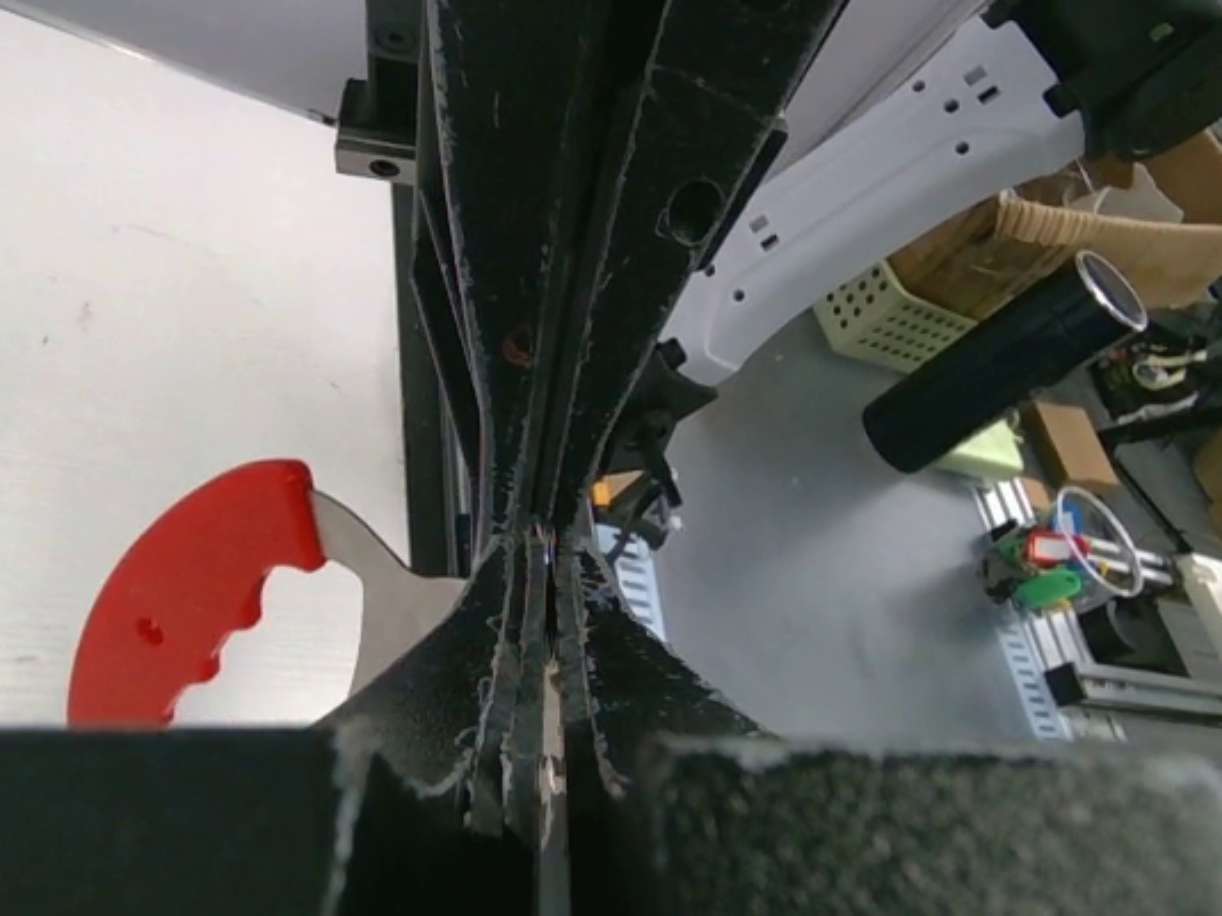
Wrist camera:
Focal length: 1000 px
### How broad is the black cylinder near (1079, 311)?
0.061 m

